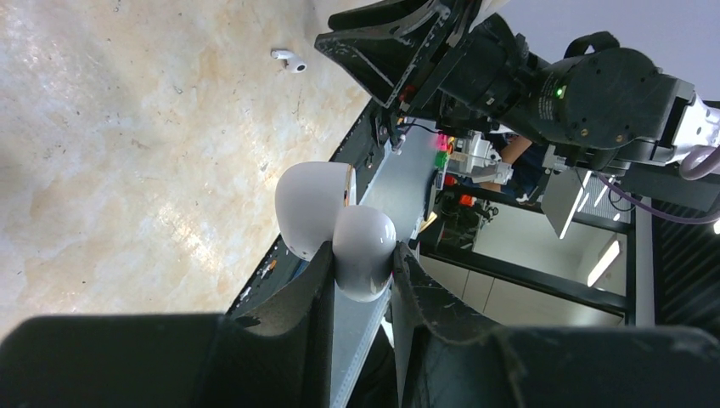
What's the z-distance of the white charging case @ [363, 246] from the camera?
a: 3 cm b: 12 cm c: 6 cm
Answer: b: 12 cm
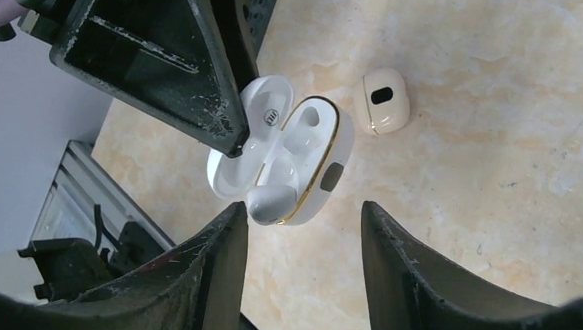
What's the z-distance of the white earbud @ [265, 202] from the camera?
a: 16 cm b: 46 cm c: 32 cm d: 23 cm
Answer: a: 16 cm
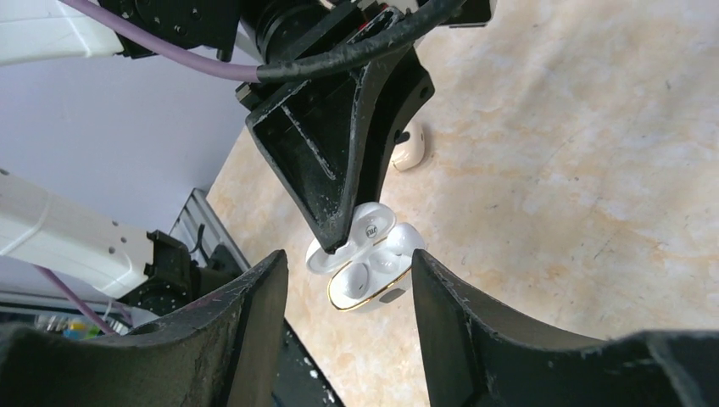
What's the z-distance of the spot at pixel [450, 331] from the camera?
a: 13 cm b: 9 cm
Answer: b: 9 cm
